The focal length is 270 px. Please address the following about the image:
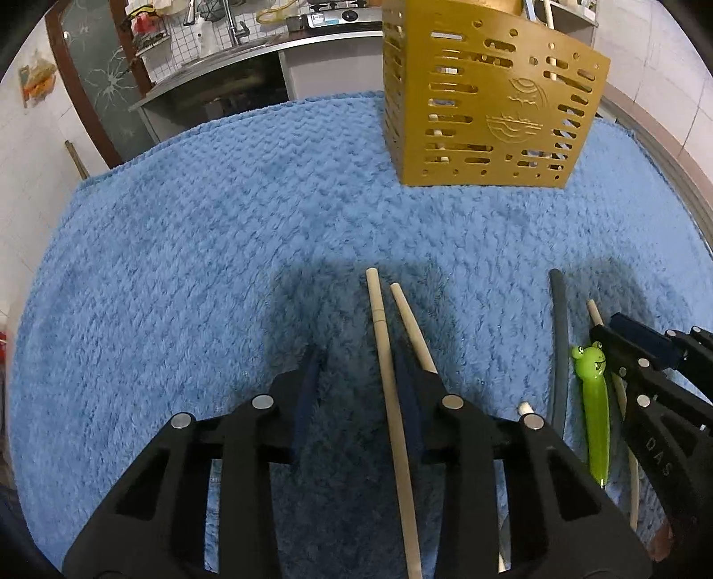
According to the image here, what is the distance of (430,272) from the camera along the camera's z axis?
0.467 ft

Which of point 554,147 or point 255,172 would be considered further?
point 255,172

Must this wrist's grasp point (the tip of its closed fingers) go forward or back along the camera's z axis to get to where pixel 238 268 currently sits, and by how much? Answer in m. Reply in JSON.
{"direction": "forward", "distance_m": 0.022}

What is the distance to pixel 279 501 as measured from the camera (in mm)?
89

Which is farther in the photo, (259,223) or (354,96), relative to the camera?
(354,96)

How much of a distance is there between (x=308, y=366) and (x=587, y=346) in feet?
0.487

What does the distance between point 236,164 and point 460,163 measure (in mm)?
182

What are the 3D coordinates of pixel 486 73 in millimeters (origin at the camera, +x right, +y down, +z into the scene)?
(71, -115, 104)

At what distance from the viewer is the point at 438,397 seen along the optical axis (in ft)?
0.250

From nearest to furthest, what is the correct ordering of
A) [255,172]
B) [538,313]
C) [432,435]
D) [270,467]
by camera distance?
[432,435], [270,467], [538,313], [255,172]

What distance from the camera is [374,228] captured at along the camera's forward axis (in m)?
0.160

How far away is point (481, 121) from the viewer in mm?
132

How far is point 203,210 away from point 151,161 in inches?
6.87

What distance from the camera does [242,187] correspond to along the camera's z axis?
0.627ft

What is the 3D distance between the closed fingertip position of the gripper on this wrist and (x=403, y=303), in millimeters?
34

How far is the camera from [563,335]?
11.5cm

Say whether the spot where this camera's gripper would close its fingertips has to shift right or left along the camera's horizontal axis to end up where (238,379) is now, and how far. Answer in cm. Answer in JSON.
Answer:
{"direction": "left", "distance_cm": 5.6}

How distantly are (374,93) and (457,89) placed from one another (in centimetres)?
18.4

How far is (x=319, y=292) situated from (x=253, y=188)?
0.353 ft

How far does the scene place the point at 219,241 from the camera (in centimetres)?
16.5

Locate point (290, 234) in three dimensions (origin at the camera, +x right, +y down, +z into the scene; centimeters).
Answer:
(-3.9, -3.0, 16.2)

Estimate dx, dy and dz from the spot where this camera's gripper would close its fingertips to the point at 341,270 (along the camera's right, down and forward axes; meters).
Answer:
(-0.007, -0.042, 0.016)

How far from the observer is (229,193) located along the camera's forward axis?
0.621ft

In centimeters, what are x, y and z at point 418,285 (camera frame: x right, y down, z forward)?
(3.2, 0.1, 13.9)

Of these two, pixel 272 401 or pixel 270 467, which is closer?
pixel 272 401

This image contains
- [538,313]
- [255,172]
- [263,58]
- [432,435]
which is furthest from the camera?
[263,58]

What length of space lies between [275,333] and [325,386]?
0.121 feet
